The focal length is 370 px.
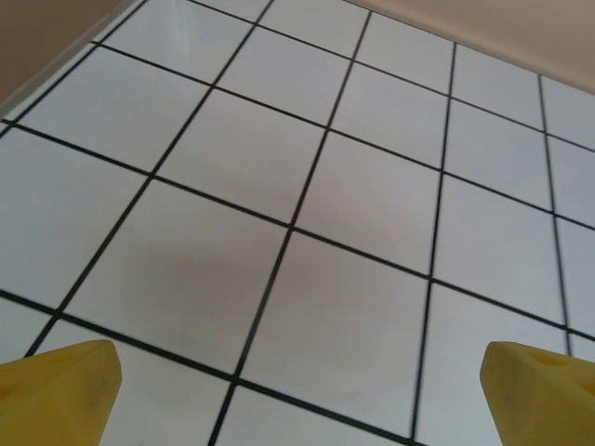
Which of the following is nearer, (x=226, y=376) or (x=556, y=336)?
(x=226, y=376)

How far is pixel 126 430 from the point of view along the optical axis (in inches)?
6.82

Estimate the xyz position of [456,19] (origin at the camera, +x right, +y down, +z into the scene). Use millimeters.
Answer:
(184, -236, 419)

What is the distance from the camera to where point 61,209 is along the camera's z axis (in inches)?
8.75

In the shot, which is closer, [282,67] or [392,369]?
[392,369]

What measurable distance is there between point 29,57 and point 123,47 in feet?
0.220

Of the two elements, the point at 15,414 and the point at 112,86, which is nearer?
the point at 15,414

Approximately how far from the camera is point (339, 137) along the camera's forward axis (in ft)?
0.974

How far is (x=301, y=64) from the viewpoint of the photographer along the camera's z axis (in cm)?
33.5

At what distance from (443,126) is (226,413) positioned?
0.945ft

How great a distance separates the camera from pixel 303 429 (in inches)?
7.39

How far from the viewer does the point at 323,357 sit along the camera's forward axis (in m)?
0.208

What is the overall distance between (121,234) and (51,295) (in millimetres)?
49

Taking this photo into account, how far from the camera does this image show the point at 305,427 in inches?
7.41

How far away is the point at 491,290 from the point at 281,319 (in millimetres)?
148

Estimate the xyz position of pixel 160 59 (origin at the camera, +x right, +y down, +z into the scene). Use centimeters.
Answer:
(-11.3, -13.8, 30.4)

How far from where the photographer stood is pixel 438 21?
422 millimetres

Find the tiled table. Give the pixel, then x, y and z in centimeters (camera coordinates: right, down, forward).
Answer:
(372,186), at (5.8, -2.9, 27.8)
